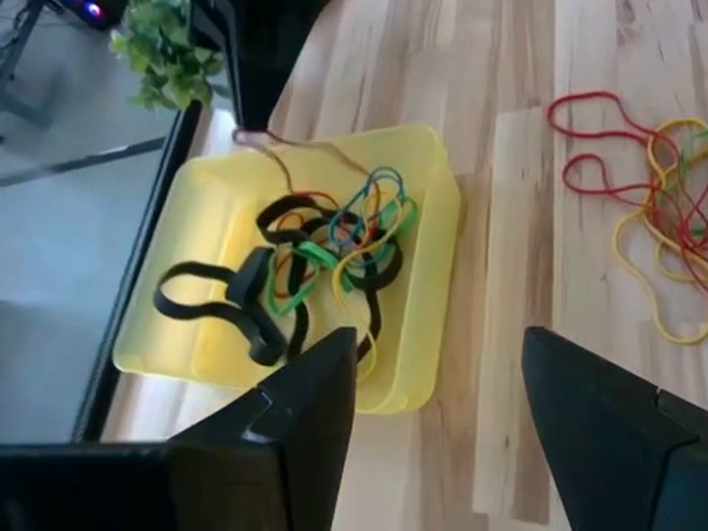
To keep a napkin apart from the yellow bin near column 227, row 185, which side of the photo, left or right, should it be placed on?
right
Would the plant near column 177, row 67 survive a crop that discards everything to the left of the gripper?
no
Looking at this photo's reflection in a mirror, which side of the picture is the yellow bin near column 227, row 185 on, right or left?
right
